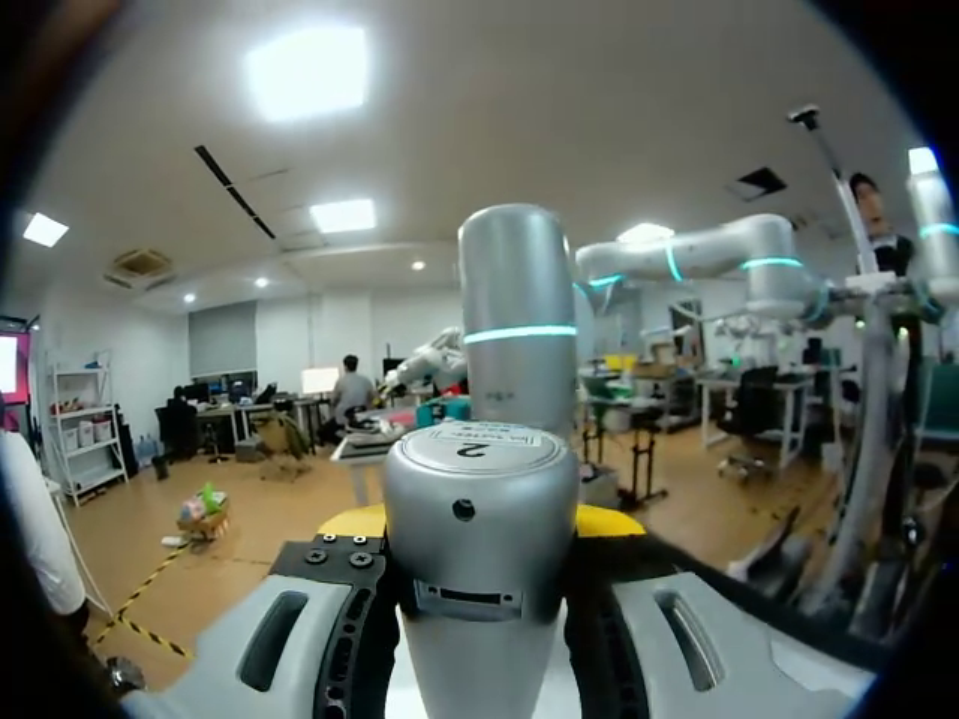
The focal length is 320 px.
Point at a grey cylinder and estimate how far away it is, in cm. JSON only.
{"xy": [514, 258], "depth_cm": 23.4}
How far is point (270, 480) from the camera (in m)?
2.760
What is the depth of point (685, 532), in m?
1.444
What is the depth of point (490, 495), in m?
0.062
